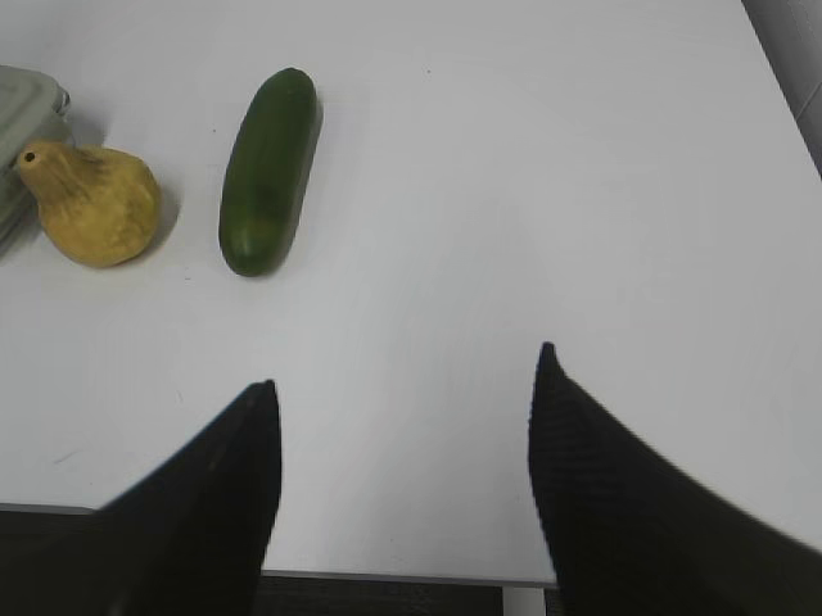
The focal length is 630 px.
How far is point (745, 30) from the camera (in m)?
0.55
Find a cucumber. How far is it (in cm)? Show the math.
Position in the image: (270, 172)
Edges: (227, 162), (307, 181)
Span in pixels = √((307 - 227)² + (181 - 162)²) = 82 px
Real span ≈ 5.5 cm
Depth = focal length · real span / span in pixels = 630 · 5.5 / 82 = 42.3 cm
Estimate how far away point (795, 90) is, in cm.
53.0
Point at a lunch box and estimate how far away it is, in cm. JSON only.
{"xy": [19, 117], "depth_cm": 39.4}
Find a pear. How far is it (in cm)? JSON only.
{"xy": [93, 200], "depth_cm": 36.3}
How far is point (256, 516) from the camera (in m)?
0.10
